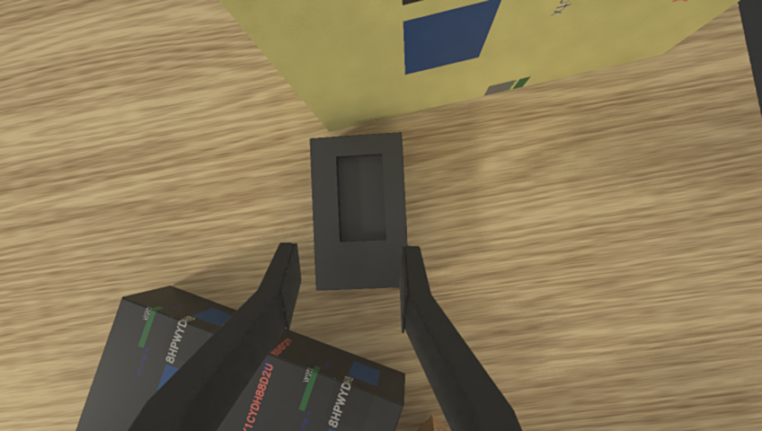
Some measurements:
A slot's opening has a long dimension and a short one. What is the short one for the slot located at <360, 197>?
0.9in
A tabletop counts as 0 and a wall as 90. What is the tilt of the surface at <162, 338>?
0°
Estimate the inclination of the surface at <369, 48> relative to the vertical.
0°
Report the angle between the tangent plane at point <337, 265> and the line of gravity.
90°
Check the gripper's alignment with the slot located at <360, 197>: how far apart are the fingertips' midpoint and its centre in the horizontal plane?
1.2in
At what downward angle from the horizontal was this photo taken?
85°
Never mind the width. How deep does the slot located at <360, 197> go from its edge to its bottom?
0.2in
